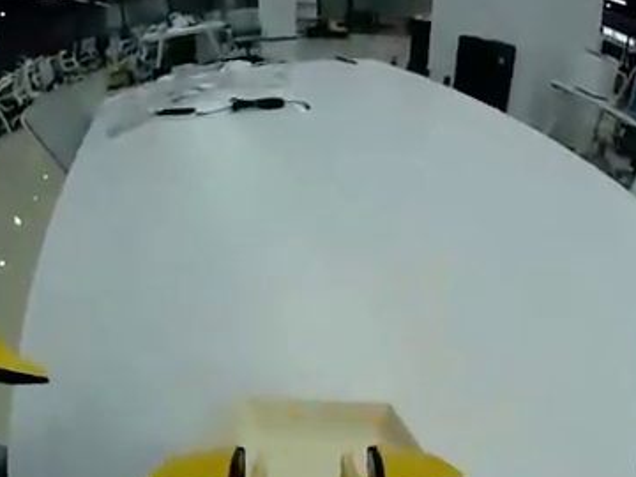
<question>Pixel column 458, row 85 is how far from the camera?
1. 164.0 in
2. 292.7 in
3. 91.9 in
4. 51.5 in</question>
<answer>3</answer>
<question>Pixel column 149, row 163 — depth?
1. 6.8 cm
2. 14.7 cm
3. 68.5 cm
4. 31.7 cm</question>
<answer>3</answer>
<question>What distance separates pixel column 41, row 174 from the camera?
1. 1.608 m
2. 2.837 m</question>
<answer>2</answer>
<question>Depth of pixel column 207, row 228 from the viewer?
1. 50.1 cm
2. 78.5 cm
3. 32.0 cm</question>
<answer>1</answer>
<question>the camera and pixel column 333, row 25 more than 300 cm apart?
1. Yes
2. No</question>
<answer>1</answer>
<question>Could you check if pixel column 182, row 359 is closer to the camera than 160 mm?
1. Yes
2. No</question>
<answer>2</answer>
